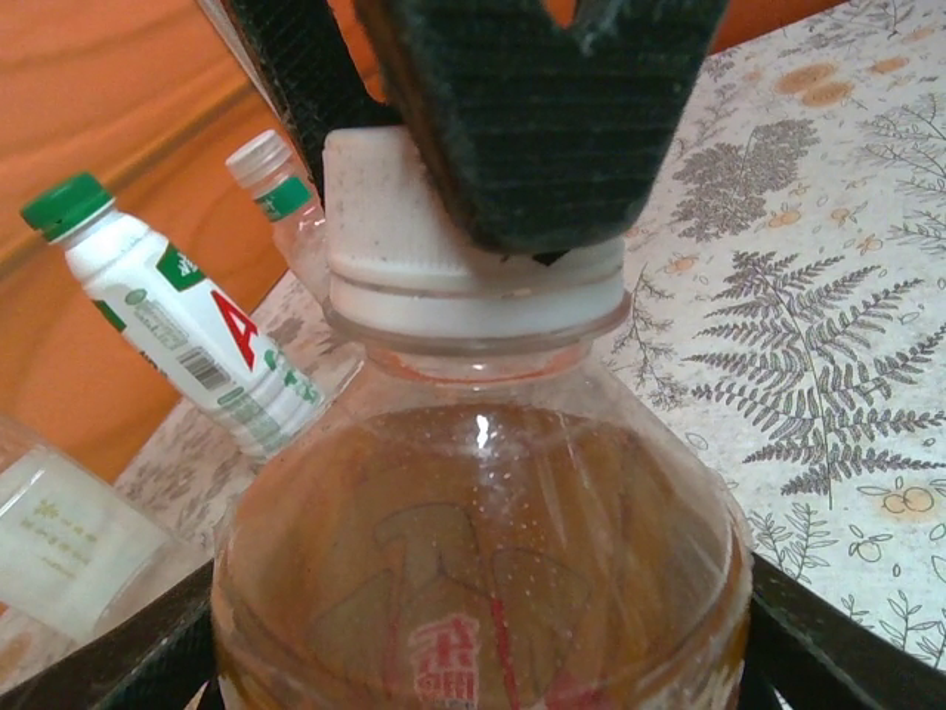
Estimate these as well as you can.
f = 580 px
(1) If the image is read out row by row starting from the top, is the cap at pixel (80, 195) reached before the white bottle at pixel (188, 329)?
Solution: yes
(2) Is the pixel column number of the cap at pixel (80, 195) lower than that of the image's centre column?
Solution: yes
